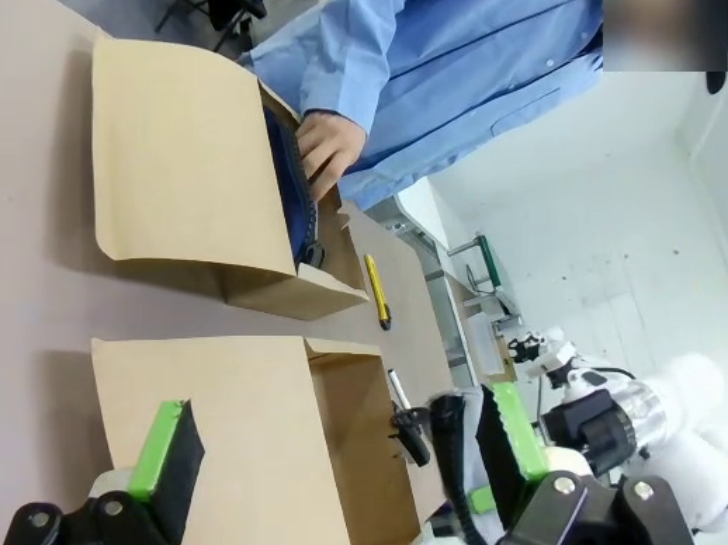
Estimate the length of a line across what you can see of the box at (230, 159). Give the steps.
Physical size ≈ 24.4 cm
Edges: (230, 62), (230, 302)
Size in pixels = 302 - 62 = 240 px
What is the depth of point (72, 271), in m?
0.34
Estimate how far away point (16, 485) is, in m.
0.24
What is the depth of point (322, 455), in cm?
39.7
